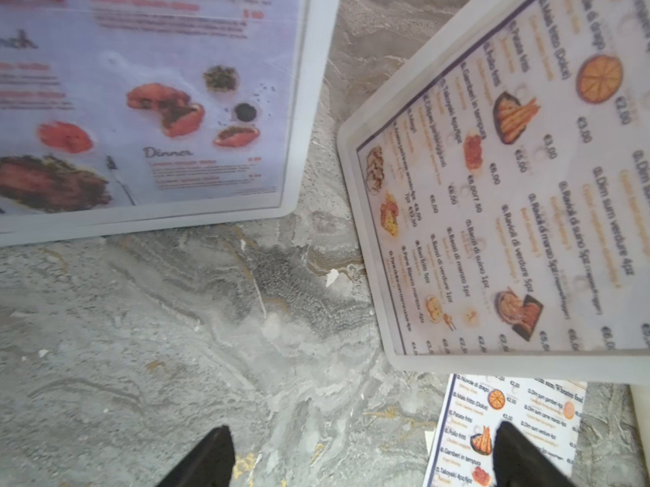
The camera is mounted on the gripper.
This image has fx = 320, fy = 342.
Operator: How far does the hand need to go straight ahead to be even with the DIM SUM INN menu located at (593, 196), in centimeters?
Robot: 6 centimeters
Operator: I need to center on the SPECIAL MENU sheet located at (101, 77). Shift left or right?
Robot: left
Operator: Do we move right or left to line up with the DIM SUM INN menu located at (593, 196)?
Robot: right
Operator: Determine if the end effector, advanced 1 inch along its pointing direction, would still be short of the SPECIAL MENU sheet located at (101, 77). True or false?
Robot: true
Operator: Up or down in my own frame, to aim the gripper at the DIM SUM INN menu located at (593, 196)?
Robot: up
